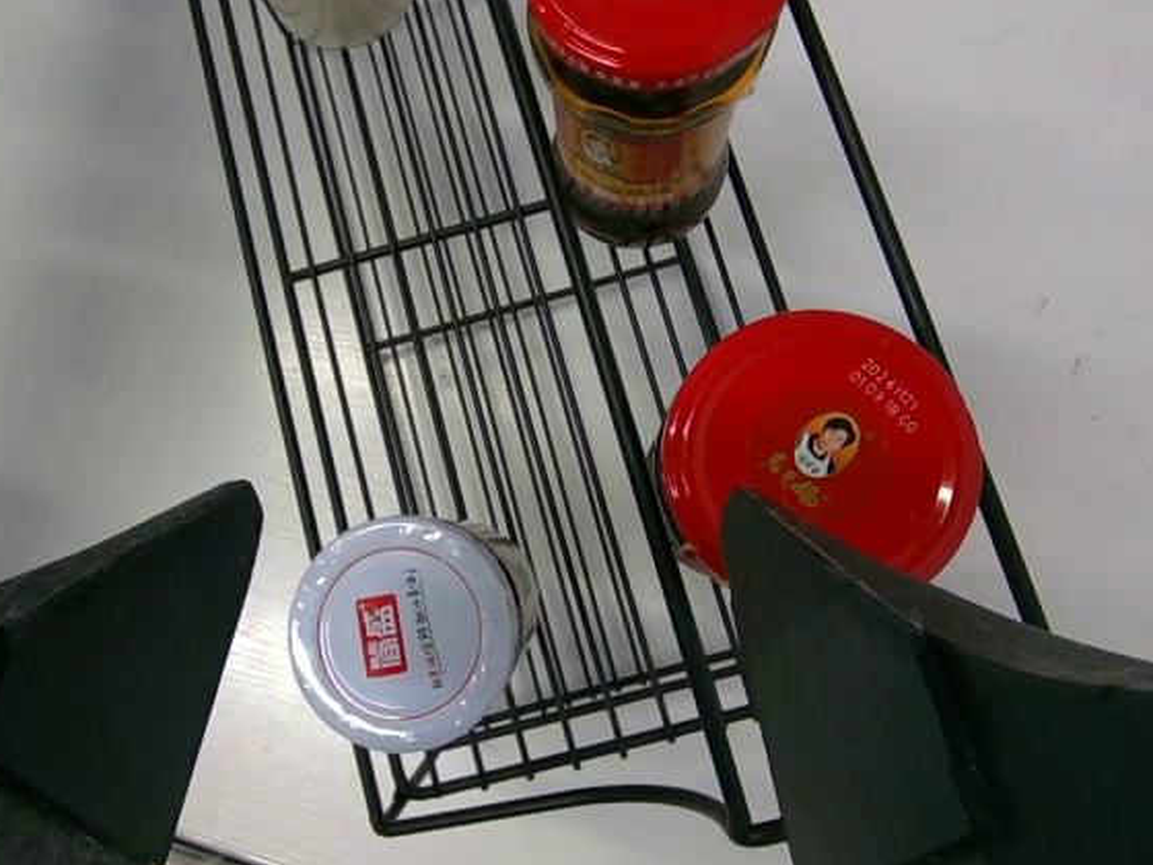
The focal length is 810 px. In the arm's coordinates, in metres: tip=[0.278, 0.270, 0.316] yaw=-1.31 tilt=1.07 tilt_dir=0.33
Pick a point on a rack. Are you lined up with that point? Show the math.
Rack: at (355, 223)
Going straight down, the gripper lands at: (585, 541)
Gap right in the image ~ -0.134 m
Gap up in the image ~ 0.188 m
Image right, in the arm's axes = (cos(yaw), sin(yaw)) = (cos(-1.31), sin(-1.31)) = (0.258, -0.966)
Image up, in the arm's axes = (-sin(yaw), cos(yaw)) = (0.966, 0.258)
Move = gap right * image right + gap up * image up = -0.134 * (0.258, -0.966) + 0.188 * (0.966, 0.258) = (0.147, 0.178) m
Target = tip + move = (0.278, 0.270) + (0.147, 0.178) = (0.425, 0.448) m
Length of the move = sqrt(0.147**2 + 0.178**2) = 0.231 m
Lined up (within 0.02 m)? 0.231 >= 0.02, so no
